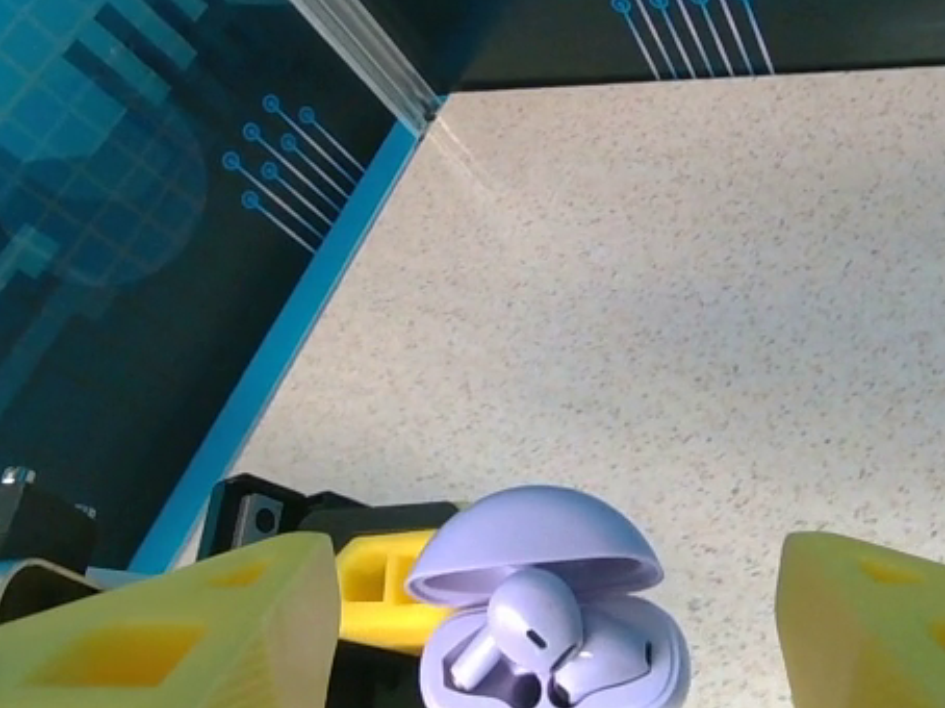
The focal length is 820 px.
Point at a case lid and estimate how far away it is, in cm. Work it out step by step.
Location: (563, 532)
Opposite edges: (422, 552), (640, 534)
Span in pixels = sqrt((640 - 422)^2 + (552 - 534)^2) = 219 px
Actual span: about 4.0 cm
Depth = focal length * actual span / span in pixels = 820 * 4.0 / 219 = 15.0 cm
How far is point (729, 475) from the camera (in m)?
0.51
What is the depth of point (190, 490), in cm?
77.1
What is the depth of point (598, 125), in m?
0.76
